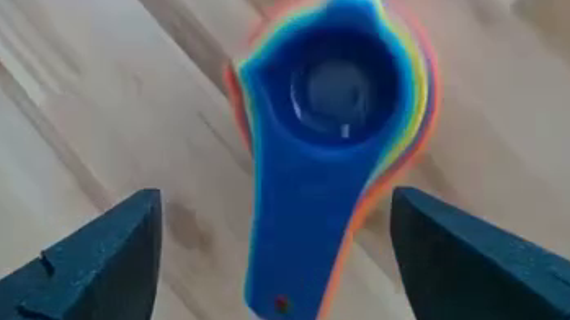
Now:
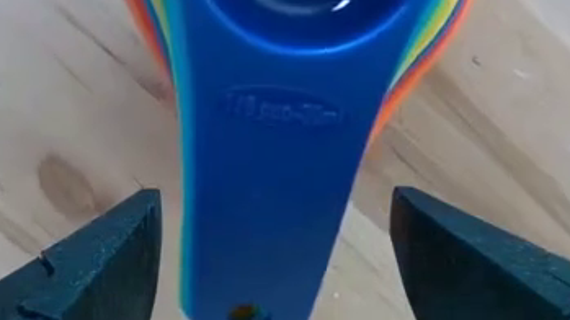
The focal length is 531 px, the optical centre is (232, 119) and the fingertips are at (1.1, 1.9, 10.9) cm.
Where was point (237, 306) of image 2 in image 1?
[277, 299]
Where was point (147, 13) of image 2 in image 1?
[244, 121]
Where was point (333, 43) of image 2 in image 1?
[341, 148]
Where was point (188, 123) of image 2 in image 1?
[259, 184]
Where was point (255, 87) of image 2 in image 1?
[297, 167]
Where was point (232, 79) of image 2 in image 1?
[285, 162]
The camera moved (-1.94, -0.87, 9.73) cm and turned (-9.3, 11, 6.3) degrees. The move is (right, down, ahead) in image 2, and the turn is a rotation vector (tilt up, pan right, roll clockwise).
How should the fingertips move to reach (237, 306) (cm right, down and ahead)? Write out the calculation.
Same point in image 1: (277, 299)
Lens distortion: small
Corrected for the turn = (277, 299) rotated by (9.3, -11, -6.3) degrees = (189, 207)
Disparity in y = 207 - 306 = -99 px
Pixels from centre = 207 - 119 = 88 px
Depth = (focal length * move down - pixels from centre * move ahead) / disparity = (531 * (-0.87) - 88 * 9.73) / (-99) = (-461.97 - 856.24) / (-99) = -1318.21 / (-99) = 13.3 cm
Right of the camera = (x - centre x) * depth / focal length = (237 - 232) * 13.3 / 531 = 0.1 cm
Down from the camera = (y - centre y) * depth / focal length = (306 - 119) * 13.3 / 531 = 4.7 cm
Offset = (right, down, depth) - fingertips = (0.1, 4.7, 13.3) - (1.1, 1.9, 10.9) = (-1.0, 2.8, 2.4) cm
Would closing now pinch that exact spot? no
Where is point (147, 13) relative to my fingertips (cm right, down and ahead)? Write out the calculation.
Same point in image 1: (244, 121)
Lens distortion: small
Corrected for the turn = (244, 121) rotated by (9.3, -11, -6.3) degrees = (136, 38)
Disparity in y = 38 - 13 = 25 px
Pixels from centre = 38 - 119 = -81 px
Depth = (focal length * move down - pixels from centre * move ahead) / disparity = (531 * (-0.87) - (-81) * 9.73) / 25 = (-461.97 - (-788.13)) / 25 = 326.16 / 25 = 13.0 cm
Right of the camera = (x - centre x) * depth / focal length = (147 - 232) * 13.0 / 531 = -2.1 cm
Down from the camera = (y - centre y) * depth / focal length = (13 - 119) * 13.0 / 531 = -2.6 cm
Offset = (right, down, depth) - fingertips = (-2.1, -2.6, 13.0) - (1.1, 1.9, 10.9) = (-3.2, -4.5, 2.1) cm
Would closing now pinch that exact spot? no
